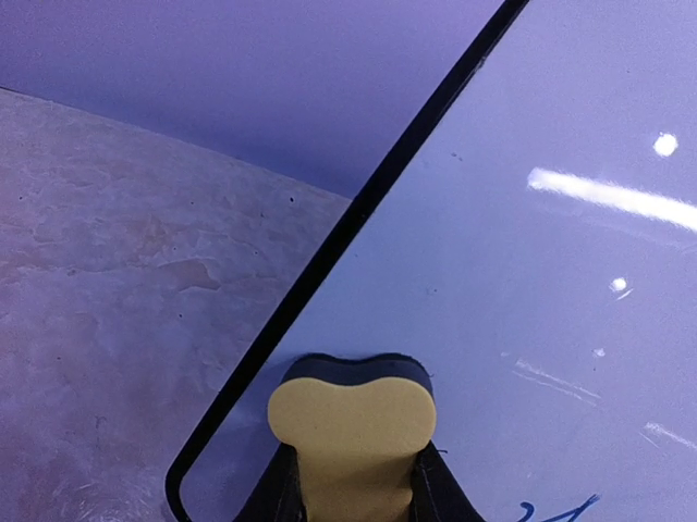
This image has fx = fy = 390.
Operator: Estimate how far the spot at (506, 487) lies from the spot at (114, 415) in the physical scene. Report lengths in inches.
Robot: 6.6 in
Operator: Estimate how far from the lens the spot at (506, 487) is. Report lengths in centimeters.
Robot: 10.3 cm
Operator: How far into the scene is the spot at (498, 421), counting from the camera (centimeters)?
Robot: 10.1 cm
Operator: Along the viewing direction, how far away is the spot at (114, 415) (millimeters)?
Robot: 148 mm
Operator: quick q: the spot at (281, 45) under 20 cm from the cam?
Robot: no
